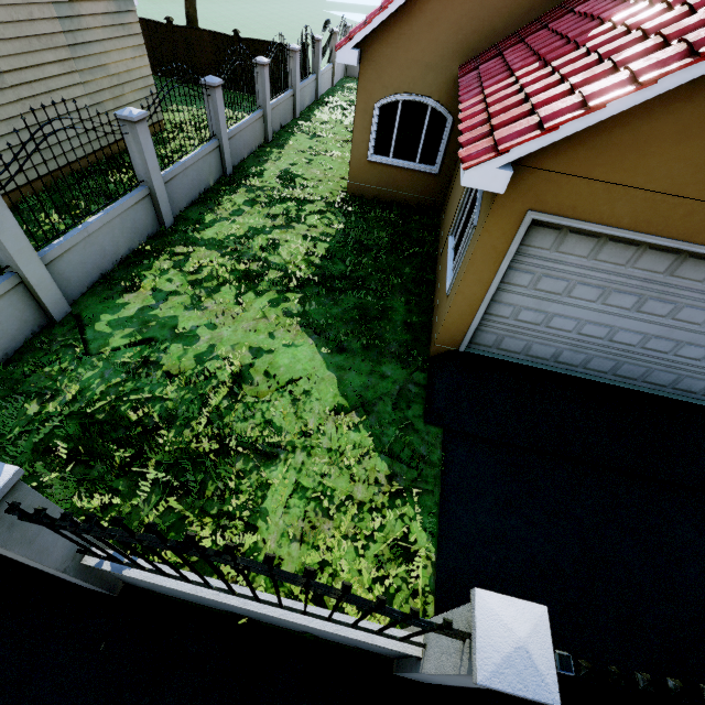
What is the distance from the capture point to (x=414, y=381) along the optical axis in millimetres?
6137

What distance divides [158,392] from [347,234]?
6.01 m

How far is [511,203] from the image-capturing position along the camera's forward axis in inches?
170

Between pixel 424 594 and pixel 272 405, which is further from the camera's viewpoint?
pixel 272 405

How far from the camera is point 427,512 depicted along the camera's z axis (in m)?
4.71

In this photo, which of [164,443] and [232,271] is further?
[232,271]

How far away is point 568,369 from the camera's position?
6.17 metres

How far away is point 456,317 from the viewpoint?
572cm

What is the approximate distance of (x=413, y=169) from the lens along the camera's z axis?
9.83 metres

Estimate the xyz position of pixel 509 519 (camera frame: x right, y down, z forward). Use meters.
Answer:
(2.12, 2.25, 4.76)

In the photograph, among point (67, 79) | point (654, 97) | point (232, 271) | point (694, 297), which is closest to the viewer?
point (654, 97)

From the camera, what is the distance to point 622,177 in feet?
12.8

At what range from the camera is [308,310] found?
23.1ft

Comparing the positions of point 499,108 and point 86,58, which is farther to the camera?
point 86,58

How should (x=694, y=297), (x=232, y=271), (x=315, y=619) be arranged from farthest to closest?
1. (x=232, y=271)
2. (x=694, y=297)
3. (x=315, y=619)

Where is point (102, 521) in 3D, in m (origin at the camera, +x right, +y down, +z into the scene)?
(-2.98, 2.02, 4.21)

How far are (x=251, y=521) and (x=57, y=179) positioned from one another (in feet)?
34.0

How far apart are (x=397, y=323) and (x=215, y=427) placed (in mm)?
3874

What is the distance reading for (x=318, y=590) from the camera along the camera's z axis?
2.00 metres

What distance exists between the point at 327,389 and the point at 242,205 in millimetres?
6488

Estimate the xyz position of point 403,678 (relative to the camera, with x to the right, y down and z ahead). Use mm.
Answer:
(529, 3362, 3641)

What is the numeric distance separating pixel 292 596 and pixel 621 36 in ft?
24.6

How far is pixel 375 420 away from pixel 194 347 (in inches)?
130
